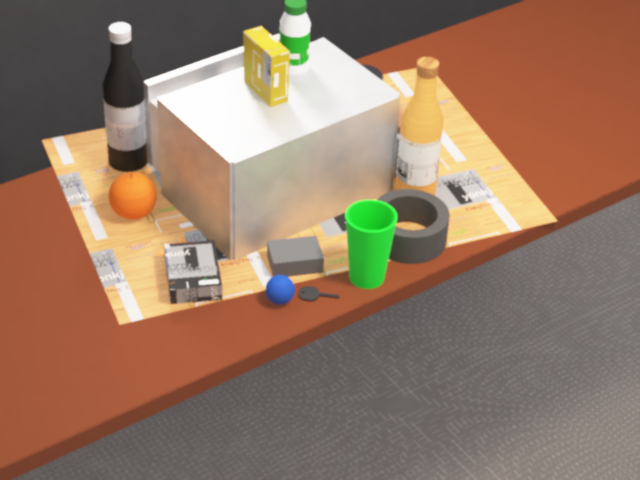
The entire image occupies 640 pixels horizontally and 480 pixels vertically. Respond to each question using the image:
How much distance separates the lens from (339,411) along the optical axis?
117.74 inches

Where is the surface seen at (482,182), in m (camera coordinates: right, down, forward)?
(0.244, -0.086, 2.119)

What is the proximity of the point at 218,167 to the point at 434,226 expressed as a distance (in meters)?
0.314

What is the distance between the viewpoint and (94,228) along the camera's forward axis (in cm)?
200.2

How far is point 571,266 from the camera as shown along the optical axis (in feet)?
11.107

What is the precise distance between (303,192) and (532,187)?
371 mm

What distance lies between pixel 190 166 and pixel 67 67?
20.71 inches

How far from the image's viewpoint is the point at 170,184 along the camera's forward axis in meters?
2.030

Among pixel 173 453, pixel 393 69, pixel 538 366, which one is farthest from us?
pixel 538 366

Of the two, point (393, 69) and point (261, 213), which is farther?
point (393, 69)

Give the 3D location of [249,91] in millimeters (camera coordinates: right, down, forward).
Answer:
(-99, -209, 1982)

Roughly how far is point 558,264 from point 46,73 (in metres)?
1.497

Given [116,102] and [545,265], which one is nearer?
[116,102]

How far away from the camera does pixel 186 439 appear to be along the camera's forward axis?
2.914 metres

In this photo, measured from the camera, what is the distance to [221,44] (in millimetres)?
2552

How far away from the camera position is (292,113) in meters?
1.944

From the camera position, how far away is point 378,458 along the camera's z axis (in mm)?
2893

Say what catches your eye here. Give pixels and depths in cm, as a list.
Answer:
- box (193,272): 189.5 cm
- key (313,294): 190.6 cm
